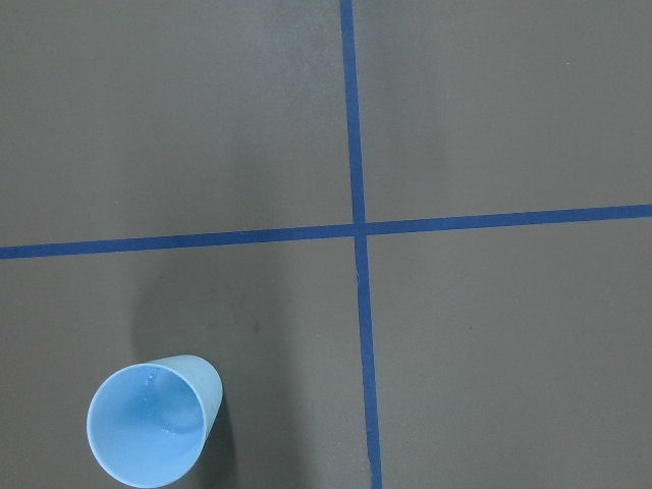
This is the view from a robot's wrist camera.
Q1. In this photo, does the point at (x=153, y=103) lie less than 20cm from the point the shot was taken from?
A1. No

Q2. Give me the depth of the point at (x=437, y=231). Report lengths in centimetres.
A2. 37.5cm or so.

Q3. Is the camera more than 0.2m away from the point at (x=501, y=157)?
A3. Yes

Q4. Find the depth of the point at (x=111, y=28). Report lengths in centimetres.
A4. It's about 38.5cm away.

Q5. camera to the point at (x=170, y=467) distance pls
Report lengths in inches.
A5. Close to 12.1in.

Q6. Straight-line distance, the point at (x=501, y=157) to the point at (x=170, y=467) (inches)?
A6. My estimate is 13.0in.

